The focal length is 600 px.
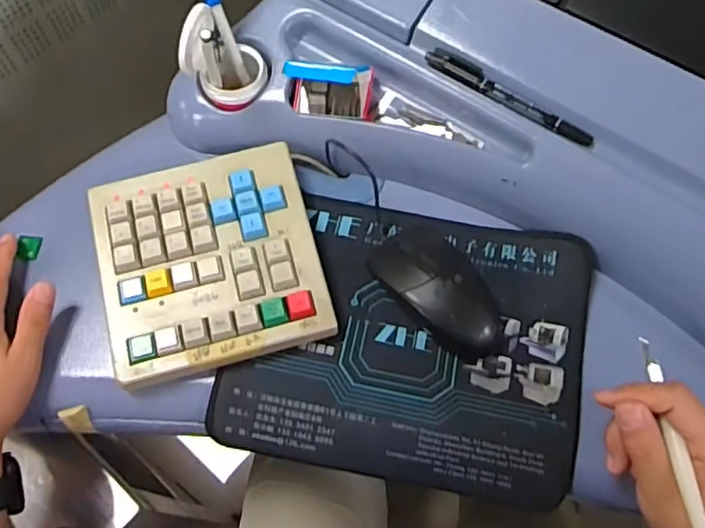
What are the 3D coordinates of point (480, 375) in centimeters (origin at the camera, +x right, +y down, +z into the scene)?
(9.1, 8.0, 43.0)

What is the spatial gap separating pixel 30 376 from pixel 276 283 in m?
0.182

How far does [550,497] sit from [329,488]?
251 millimetres

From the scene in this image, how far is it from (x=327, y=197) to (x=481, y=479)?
243 mm

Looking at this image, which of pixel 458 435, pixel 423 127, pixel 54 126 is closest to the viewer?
pixel 458 435

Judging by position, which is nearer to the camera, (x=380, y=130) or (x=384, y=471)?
(x=384, y=471)

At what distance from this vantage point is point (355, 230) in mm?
479

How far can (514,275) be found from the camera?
460 millimetres

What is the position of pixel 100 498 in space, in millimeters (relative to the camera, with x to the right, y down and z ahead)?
(-222, 207, 529)

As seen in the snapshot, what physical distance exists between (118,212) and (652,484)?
400mm

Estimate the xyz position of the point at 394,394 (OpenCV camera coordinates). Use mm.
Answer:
(29, 92, 424)

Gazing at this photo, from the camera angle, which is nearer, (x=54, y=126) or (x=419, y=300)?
(x=419, y=300)

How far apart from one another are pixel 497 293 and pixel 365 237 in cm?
11.1

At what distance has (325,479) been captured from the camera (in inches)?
23.65

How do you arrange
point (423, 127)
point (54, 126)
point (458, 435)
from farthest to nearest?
point (54, 126) > point (423, 127) > point (458, 435)

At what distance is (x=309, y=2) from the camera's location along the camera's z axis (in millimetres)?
488

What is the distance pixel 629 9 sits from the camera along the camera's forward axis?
1.435 feet

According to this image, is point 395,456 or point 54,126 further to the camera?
point 54,126

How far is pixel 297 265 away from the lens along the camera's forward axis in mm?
437

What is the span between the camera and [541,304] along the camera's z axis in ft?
1.482

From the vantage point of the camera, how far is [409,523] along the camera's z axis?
1066 millimetres

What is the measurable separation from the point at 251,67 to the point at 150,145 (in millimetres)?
110

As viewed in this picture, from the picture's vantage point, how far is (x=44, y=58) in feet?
2.844
